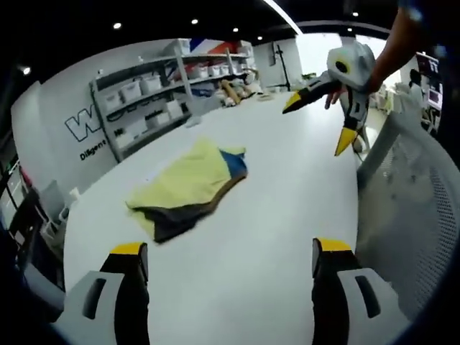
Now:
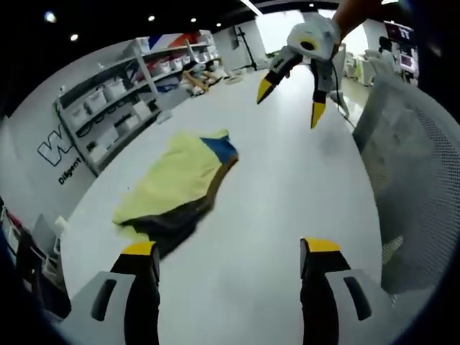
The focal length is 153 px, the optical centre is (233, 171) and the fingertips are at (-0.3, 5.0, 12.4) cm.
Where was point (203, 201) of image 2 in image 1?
[207, 205]
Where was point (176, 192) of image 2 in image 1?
[187, 193]
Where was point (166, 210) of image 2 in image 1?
[174, 206]
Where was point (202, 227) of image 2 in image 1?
[201, 226]
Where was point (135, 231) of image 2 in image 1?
[144, 217]
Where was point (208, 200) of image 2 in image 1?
[211, 205]
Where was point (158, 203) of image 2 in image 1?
[169, 198]
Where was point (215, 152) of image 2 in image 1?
[229, 166]
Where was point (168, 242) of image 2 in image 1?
[169, 231]
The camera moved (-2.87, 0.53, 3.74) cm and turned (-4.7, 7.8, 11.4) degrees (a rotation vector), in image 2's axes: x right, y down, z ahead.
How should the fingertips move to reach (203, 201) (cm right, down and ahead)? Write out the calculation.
Match in image 1: (207, 205)
Lens distortion: small
Corrected for the turn = (207, 205) rotated by (4.7, -7.8, -11.4) degrees = (192, 199)
Shift in x = 192 - 203 = -11 px
Pixels from centre = 192 - 233 = -41 px
Depth = (focal length × move right - pixels from centre × move ahead) / shift = (153 × (-2.87) - (-41) × 3.74) / (-11) = (-439.11 - (-153.34)) / (-11) = -285.77 / (-11) = 26.0 cm
Right of the camera = (x - centre x) × depth / focal length = (203 - 233) × 26.0 / 153 = -5.1 cm
Down from the camera = (y - centre y) × depth / focal length = (201 - 171) × 26.0 / 153 = 5.1 cm
Offset = (right, down, depth) - fingertips = (-5.1, 5.1, 26.0) - (-0.3, 5.0, 12.4) = (-4.8, 0.1, 13.6) cm
Between the fingers? no
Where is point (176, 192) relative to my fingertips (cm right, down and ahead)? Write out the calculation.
Match in image 1: (187, 193)
Lens distortion: small
Corrected for the turn = (187, 193) rotated by (4.7, -7.8, -11.4) degrees = (168, 192)
Shift in x = 168 - 176 = -8 px, too small to triangulate
Depth by eye ≈ 28.1 cm
Right of the camera ≈ -11.0 cm
Down from the camera ≈ 4.1 cm
Offset = (right, down, depth) - fingertips = (-11.0, 4.1, 28.1) - (-0.3, 5.0, 12.4) = (-10.7, -0.9, 15.7) cm
Between the fingers? no
